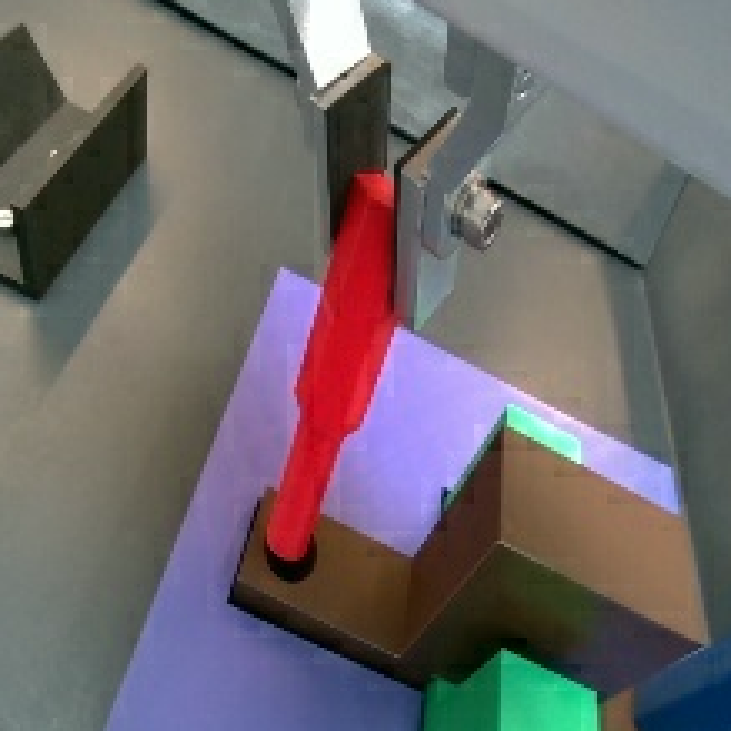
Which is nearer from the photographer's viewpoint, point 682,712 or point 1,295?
point 682,712

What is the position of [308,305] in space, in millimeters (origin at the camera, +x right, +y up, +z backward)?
(-28, 23, -261)

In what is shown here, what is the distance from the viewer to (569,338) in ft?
1.330

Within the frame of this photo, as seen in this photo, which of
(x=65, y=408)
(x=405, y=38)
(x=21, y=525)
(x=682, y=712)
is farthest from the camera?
(x=405, y=38)

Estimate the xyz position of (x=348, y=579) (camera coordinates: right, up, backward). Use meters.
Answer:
(-0.006, -0.058, -0.189)

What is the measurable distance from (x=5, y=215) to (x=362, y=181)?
9.60 inches

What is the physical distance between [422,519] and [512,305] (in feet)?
0.712

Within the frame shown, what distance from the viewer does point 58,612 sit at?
210 millimetres

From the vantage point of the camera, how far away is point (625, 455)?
28.3 centimetres

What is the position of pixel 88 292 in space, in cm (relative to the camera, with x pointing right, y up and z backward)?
(-15.5, 3.1, -28.8)

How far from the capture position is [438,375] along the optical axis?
267 millimetres

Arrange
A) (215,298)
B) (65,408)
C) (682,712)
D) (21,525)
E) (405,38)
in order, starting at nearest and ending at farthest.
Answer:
(682,712) → (21,525) → (65,408) → (215,298) → (405,38)

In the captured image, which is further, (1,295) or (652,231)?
(652,231)

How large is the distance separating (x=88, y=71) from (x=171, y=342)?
20.0 centimetres

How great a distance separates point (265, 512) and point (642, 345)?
363mm

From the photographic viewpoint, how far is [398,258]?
13.4 cm

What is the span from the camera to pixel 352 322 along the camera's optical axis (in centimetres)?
14.9

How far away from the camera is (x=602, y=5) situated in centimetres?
6.1

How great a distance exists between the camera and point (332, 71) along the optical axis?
125 mm

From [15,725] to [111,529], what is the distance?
0.212 ft

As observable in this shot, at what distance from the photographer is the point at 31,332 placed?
26.6cm

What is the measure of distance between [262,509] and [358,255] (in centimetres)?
8.8
